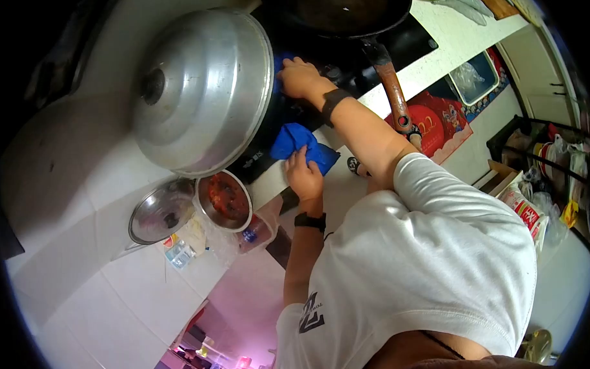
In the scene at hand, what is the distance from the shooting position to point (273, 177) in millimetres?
593

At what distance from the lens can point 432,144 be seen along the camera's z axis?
43.01 inches

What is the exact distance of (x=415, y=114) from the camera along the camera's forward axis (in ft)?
3.550

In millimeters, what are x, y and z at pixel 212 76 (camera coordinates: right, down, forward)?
(-127, -167, 254)

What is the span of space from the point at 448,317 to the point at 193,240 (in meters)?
0.901

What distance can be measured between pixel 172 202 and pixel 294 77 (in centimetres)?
47.4

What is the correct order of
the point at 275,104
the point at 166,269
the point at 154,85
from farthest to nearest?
1. the point at 166,269
2. the point at 275,104
3. the point at 154,85

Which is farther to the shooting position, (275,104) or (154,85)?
(275,104)

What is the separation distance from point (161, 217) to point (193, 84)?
1.418 feet

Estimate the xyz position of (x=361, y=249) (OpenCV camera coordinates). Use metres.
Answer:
(0.083, 0.080, 0.228)

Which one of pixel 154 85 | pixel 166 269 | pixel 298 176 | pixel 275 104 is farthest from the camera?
pixel 166 269

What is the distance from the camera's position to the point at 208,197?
24.68 inches

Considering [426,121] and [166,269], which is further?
[426,121]

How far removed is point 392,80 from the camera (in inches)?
10.87

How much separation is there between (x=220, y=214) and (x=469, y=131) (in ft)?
5.484

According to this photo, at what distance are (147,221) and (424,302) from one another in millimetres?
649

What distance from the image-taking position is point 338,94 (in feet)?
1.077

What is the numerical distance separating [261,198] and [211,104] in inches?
15.69

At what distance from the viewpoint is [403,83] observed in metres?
0.420

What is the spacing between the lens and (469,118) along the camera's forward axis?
3.238 feet

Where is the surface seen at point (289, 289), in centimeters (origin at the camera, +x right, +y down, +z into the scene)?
(-1.4, 22.6, 38.5)

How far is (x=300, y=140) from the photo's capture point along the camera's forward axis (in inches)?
20.05
